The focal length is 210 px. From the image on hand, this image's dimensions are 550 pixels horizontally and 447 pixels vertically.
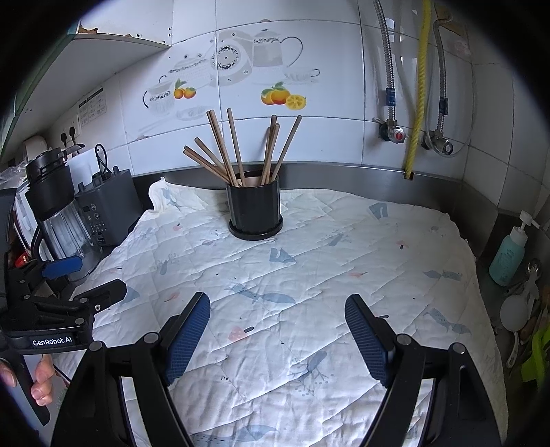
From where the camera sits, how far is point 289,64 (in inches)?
13.38

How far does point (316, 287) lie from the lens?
0.304 m

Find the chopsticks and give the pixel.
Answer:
(237, 151)

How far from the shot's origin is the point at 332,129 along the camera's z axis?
416mm

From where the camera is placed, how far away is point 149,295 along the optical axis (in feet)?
0.958

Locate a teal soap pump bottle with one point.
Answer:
[508, 254]

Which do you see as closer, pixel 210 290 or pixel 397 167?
pixel 210 290

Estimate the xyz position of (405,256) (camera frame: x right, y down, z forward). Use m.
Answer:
(0.240, 0.035, 0.338)

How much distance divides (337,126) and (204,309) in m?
0.452

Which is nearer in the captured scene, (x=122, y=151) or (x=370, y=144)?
(x=370, y=144)

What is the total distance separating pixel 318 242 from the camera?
39.3cm

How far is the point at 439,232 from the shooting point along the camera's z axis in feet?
1.206

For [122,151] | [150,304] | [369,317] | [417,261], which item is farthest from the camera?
[122,151]

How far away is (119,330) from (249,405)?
0.724ft

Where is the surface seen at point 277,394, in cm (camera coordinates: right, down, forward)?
(0.2, 16.3, 17.6)

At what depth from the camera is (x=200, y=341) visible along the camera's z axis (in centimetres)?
23.2

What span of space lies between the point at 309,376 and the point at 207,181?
472mm

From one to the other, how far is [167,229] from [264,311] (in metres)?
0.327

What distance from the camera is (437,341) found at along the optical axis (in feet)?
0.635
